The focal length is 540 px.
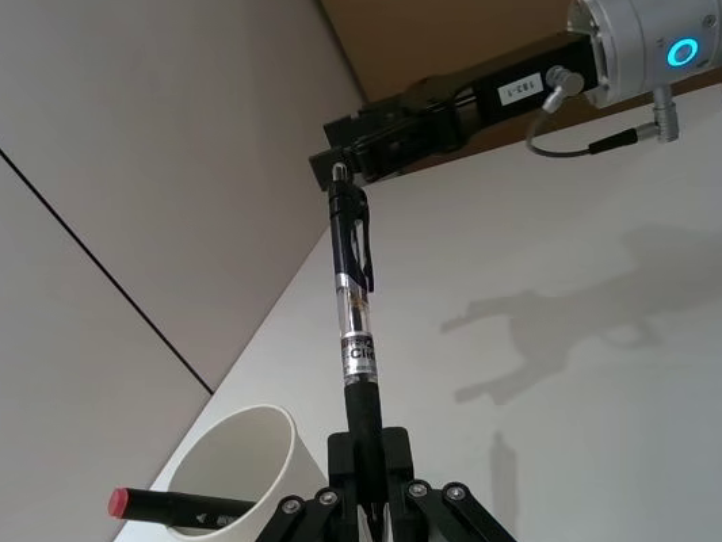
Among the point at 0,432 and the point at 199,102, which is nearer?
the point at 0,432

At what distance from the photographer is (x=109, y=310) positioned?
1.841 feet

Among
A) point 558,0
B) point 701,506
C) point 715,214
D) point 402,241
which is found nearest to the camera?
point 701,506

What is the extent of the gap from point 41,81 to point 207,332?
0.34 meters

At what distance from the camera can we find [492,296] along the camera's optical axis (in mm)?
550

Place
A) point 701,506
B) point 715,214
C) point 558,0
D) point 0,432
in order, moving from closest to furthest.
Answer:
point 701,506 < point 0,432 < point 715,214 < point 558,0

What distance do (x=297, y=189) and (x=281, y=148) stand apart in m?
0.07

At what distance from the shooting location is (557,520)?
0.35m

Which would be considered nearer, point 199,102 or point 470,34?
point 199,102

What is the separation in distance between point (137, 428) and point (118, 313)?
5.04 inches

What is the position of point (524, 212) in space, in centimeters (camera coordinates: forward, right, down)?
(65.5, 19.8, -7.1)

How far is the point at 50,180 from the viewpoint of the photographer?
0.52m

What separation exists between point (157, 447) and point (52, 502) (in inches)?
5.00

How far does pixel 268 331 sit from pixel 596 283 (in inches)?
15.38

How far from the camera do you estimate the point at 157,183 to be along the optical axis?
2.113 ft

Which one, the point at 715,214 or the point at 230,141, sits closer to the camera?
the point at 715,214

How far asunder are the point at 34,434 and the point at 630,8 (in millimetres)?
565

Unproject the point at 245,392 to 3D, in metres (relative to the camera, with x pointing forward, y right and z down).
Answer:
(0.624, -0.137, 0.143)

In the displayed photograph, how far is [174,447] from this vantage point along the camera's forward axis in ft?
2.02

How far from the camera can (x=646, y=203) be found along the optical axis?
0.60 meters

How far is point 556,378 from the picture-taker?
0.44m

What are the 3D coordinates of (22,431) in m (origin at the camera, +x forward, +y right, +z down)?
(0.467, -0.308, 0.146)

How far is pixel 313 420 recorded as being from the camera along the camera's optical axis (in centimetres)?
54.0
